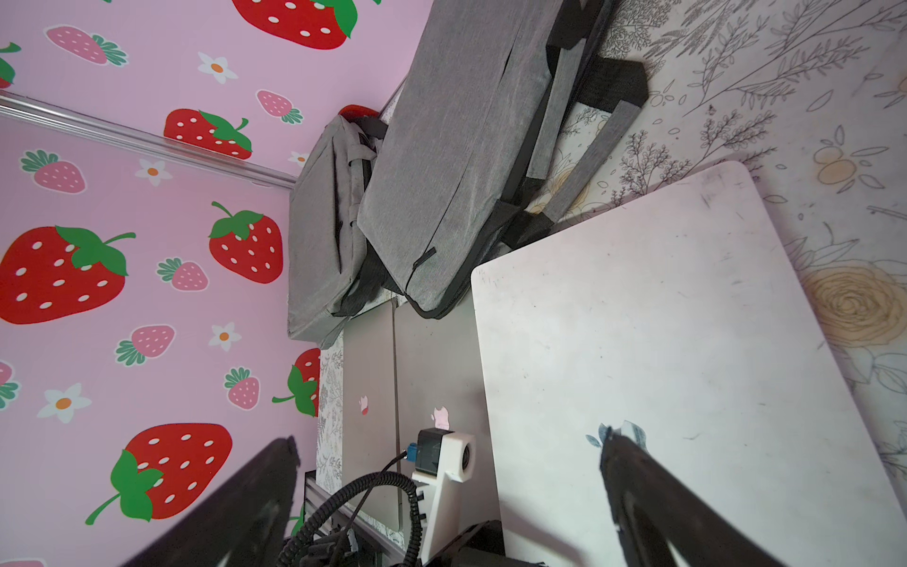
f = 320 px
- wrist-cam fingertip alignment to the bag located at [505, 62]: right by 5.6 centimeters; up by 12.7 centimeters
- distance from camera to the bag located at [505, 62]: 32.7 centimeters
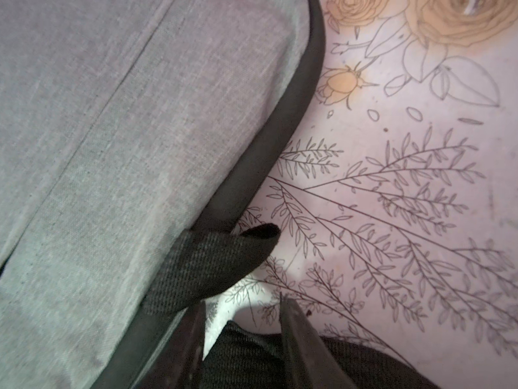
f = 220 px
- wrist-cam fingertip alignment to the grey cloth located at [104, 107]: left by 6.2 centimeters; up by 7.6 centimeters
- distance from camera to the grey cloth located at [104, 107]: 9.6 centimeters
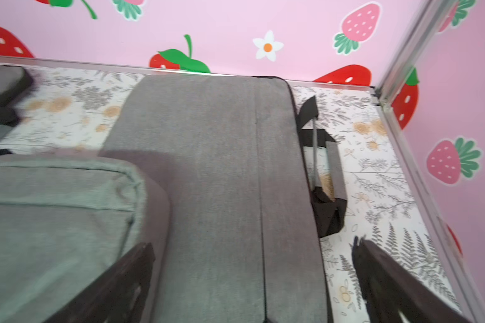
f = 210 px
- distance from camera to the bag located at [329, 209]: 27.2 centimeters
